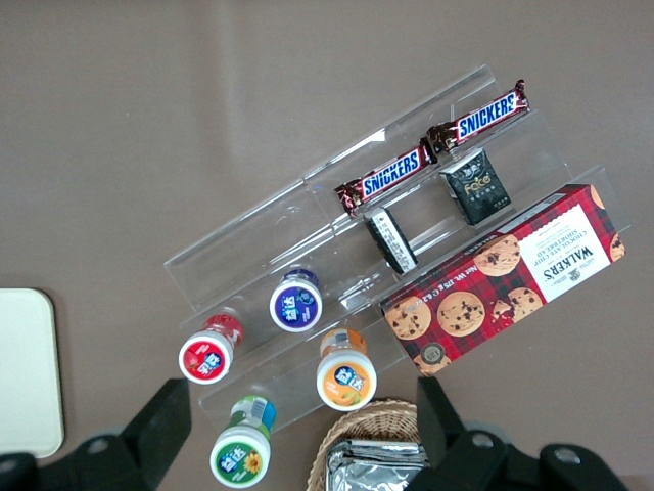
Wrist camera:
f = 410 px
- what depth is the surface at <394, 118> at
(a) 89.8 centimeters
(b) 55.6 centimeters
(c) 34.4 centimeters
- b
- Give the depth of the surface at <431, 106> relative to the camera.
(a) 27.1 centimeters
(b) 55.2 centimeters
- b
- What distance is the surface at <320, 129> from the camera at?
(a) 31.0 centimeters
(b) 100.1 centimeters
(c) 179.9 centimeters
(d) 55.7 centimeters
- d
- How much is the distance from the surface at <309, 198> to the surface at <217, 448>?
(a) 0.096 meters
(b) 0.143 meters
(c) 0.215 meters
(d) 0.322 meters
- d
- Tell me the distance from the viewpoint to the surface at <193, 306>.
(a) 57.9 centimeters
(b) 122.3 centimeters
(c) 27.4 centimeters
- a
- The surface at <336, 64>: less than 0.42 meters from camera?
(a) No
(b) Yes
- a
